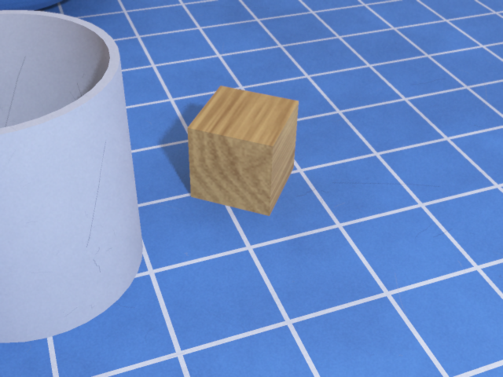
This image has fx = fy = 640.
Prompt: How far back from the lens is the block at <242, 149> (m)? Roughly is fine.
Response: 0.25 m

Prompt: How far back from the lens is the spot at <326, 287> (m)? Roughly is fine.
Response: 0.23 m

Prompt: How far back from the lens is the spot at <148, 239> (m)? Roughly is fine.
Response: 0.25 m

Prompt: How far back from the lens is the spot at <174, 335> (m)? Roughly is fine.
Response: 0.21 m

